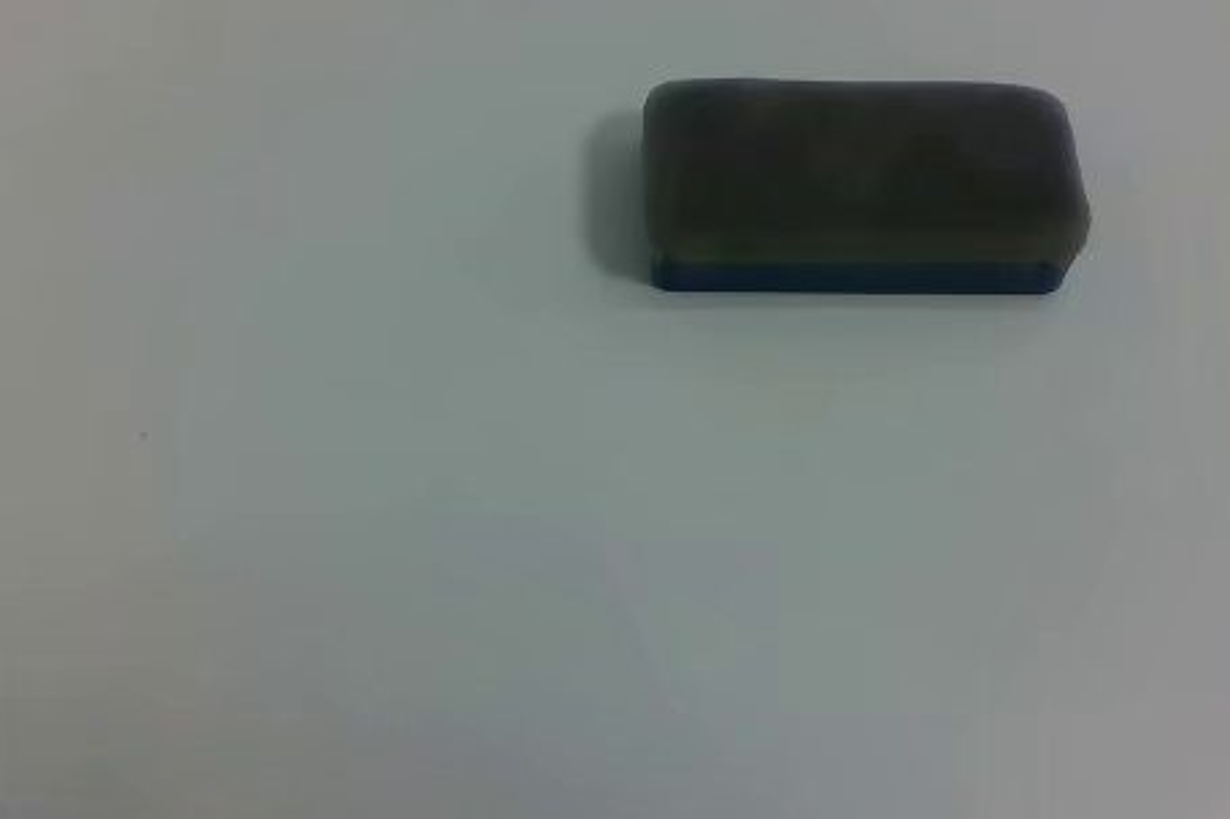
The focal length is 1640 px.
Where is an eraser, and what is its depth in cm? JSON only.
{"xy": [782, 187], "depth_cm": 41.5}
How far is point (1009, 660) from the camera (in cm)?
37.4
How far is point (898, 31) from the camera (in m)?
0.478
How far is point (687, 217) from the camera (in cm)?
41.0
